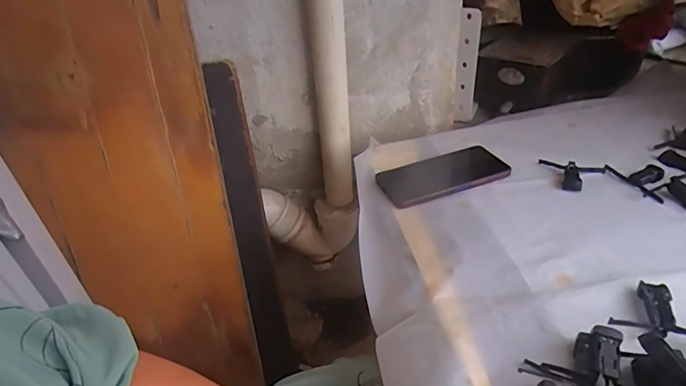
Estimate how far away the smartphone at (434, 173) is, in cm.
58.8
